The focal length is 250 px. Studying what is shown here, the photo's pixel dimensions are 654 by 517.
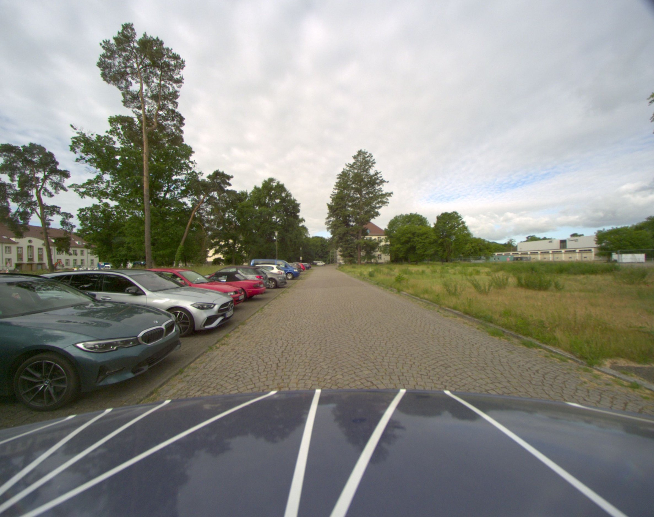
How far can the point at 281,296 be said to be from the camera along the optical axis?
43.0ft

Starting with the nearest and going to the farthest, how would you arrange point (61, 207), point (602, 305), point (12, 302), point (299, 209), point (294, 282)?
point (12, 302) < point (602, 305) < point (294, 282) < point (61, 207) < point (299, 209)

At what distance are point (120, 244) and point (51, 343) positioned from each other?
75598 millimetres

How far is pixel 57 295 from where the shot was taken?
3.90 meters

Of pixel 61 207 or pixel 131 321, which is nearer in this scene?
pixel 131 321

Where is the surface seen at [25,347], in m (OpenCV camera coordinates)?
(-3.28, 0.97, 2.60)

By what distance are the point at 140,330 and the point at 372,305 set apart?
23.4 ft

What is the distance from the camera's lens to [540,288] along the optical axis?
36.1 ft

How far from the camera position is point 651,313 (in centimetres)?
657

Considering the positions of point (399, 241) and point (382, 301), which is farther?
point (399, 241)

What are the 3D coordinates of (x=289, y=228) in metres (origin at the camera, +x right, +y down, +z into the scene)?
(-11.02, -8.86, 73.83)

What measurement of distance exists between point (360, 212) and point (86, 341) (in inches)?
2520

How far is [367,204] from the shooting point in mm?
62490

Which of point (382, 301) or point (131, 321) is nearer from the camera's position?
point (131, 321)

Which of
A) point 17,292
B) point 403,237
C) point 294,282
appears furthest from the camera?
point 403,237

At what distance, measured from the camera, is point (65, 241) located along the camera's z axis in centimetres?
4163

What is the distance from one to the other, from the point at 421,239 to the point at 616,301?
189 feet

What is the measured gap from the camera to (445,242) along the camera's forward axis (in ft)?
176

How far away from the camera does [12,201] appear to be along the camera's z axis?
37.6 metres

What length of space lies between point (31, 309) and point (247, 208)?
57572 millimetres

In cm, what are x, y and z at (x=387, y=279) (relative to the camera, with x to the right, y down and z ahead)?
(417, 147, 1727)

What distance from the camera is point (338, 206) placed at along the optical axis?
62941 millimetres

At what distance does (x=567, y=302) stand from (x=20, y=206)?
63.1 metres
